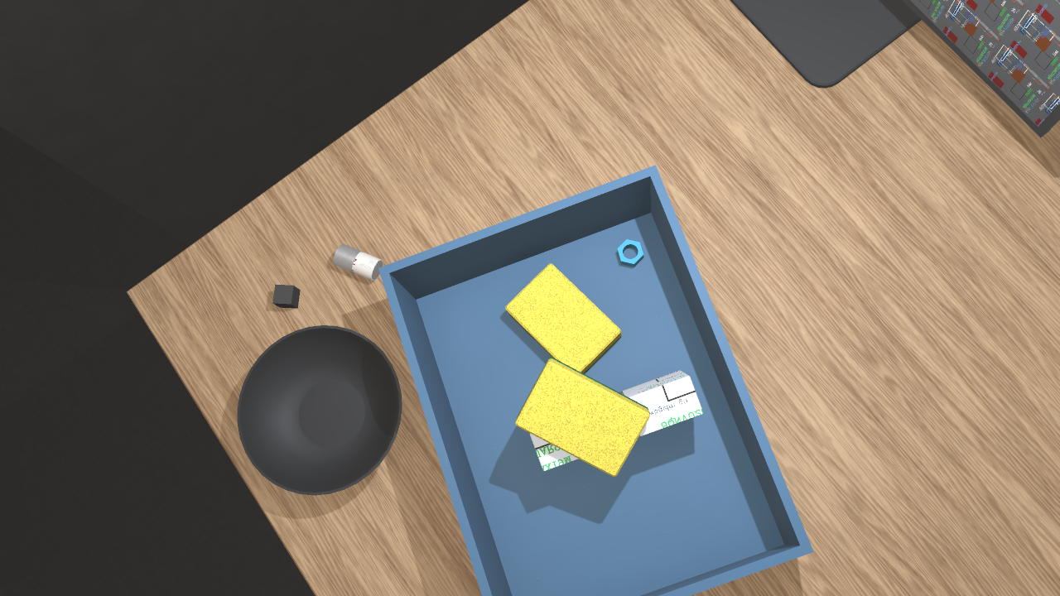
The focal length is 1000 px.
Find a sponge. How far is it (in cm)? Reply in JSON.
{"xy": [582, 416], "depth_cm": 96.2}
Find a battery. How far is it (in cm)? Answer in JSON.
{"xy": [358, 261], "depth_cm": 112.3}
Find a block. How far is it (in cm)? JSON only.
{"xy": [286, 296], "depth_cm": 112.8}
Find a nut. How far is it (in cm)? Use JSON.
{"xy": [628, 245], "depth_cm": 110.2}
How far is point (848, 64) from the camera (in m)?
1.122
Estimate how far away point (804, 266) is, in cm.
108.5
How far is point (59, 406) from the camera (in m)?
2.165
